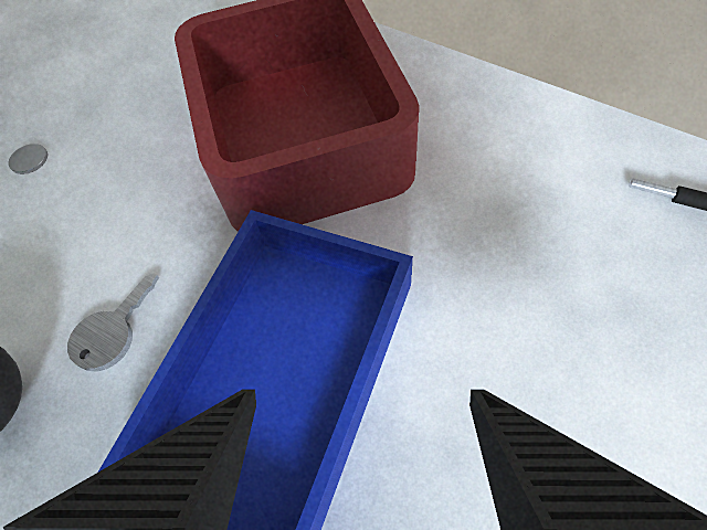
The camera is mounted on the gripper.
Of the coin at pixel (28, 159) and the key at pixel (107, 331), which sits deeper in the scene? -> coin
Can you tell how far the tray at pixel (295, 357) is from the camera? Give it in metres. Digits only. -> 0.184
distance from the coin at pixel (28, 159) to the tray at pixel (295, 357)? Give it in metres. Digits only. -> 0.174
